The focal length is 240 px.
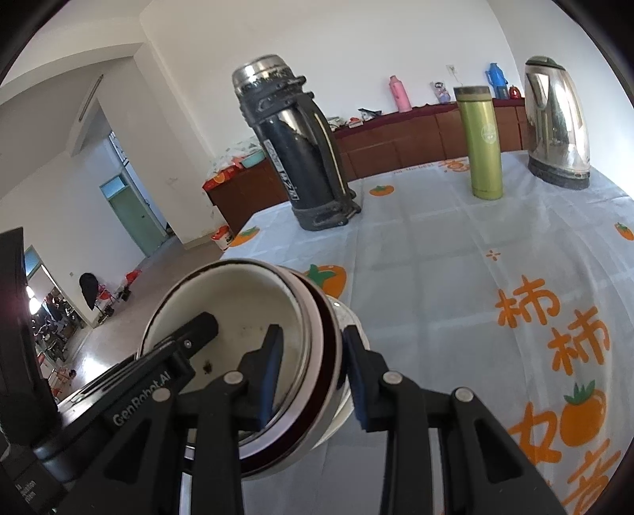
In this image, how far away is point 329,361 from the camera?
9.5 centimetres

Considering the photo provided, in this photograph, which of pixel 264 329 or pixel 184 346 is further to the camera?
pixel 264 329

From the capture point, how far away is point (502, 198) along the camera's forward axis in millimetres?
293

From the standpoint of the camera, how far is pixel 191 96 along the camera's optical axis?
210.7cm

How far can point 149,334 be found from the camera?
13.1cm

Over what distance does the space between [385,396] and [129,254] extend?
6240 millimetres

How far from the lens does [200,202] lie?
3099 mm

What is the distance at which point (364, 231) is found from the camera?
382 mm

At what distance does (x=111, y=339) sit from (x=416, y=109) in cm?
472.4

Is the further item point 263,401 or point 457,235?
point 457,235

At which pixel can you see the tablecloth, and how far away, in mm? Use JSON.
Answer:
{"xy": [475, 277], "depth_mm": 220}

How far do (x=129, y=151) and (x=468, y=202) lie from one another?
14.394 ft

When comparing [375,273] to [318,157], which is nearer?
[375,273]

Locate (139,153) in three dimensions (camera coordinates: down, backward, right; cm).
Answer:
(-183.1, -274.6, -263.4)

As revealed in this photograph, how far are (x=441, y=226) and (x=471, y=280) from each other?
0.118 metres

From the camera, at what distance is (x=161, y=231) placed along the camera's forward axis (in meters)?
5.456

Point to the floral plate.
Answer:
(349, 317)

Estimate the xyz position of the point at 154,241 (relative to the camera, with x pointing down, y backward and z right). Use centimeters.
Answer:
(-77.9, -532.2, -399.8)

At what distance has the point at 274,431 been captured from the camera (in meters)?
0.075
